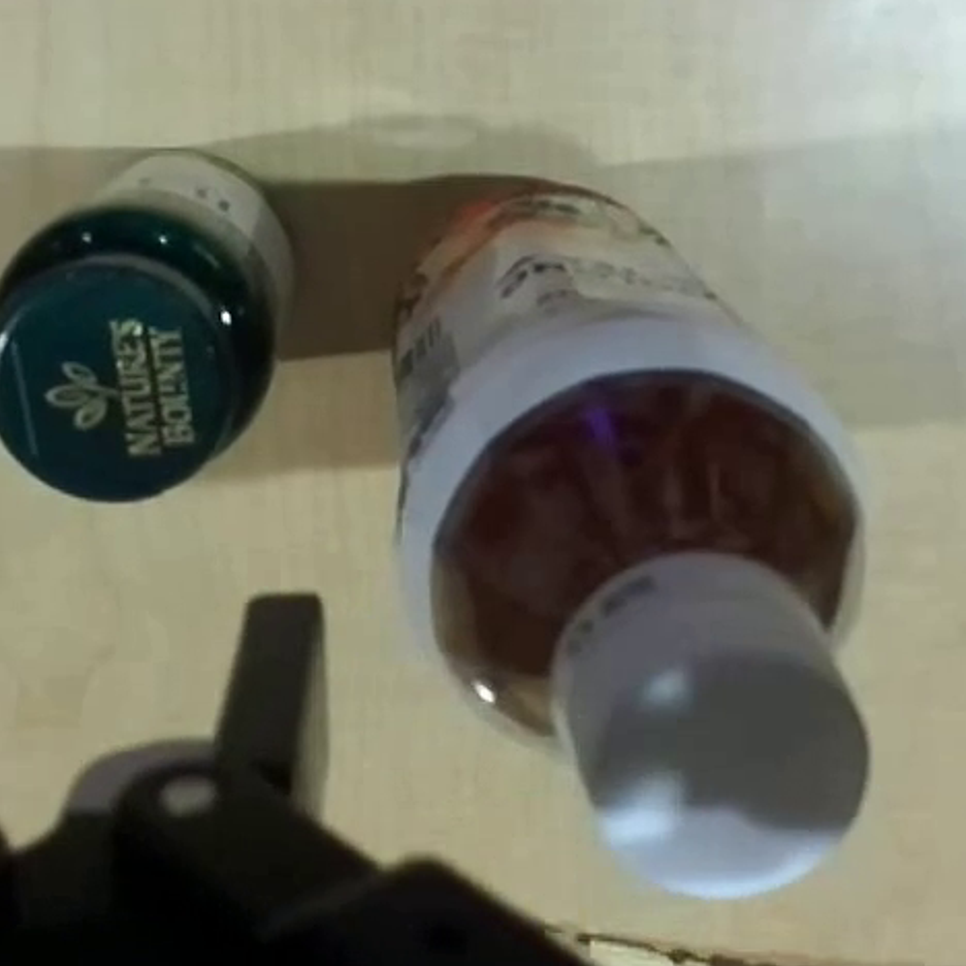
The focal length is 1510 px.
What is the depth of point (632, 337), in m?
0.203
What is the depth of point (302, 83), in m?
0.330
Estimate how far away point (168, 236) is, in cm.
25.3
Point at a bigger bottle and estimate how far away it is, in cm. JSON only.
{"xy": [624, 448], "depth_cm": 19.2}
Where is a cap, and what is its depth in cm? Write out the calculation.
Pixel: (706, 717)
Edges: (648, 562), (770, 889)
Apparent size = sqrt((770 - 648)**2 + (889 - 562)**2) = 349 px
Physical size ~ 3.8 cm
Distance = focal length * physical size / apparent size = 1510 * 3.8 / 349 = 16.4 cm
